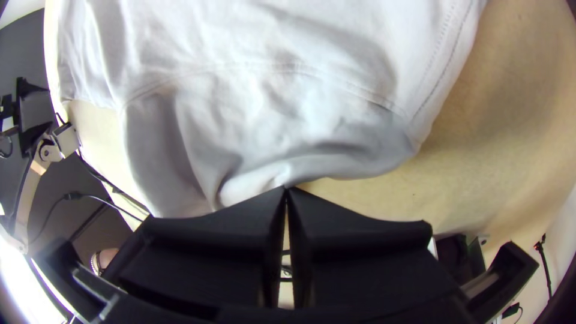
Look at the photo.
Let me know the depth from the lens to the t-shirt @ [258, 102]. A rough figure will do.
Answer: 111 millimeters from the camera.
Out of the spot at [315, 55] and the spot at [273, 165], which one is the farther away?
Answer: The spot at [273, 165] is the farther one.
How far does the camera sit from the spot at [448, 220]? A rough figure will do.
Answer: Depth: 121 millimeters.
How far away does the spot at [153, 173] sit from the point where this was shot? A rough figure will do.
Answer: About 124 millimeters.
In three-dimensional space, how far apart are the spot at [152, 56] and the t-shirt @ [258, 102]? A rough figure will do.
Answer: approx 82 millimeters
